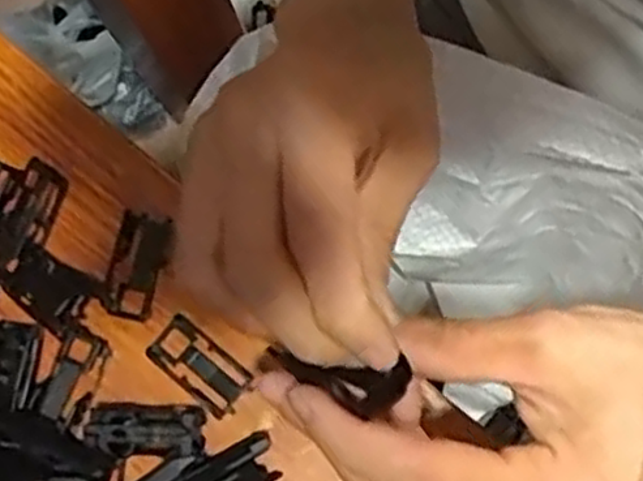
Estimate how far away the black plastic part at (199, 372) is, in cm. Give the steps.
Opposite edges: (160, 332), (238, 399)
Physical size ≈ 3.8 cm
Size in the image = √((238 − 160)² + (399 − 332)²) = 103 px
Focal length ≈ 900 px
Distance from the camera = focal length × physical size / size in the image = 900 × 3.8 / 103 = 33.2 cm
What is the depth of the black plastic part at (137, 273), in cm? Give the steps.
Opposite edges: (152, 215), (122, 317)
Physical size ≈ 4.1 cm
Size in the image = √((152 − 122)² + (317 − 215)²) = 106 px
Distance from the camera = focal length × physical size / size in the image = 900 × 4.1 / 106 = 34.8 cm
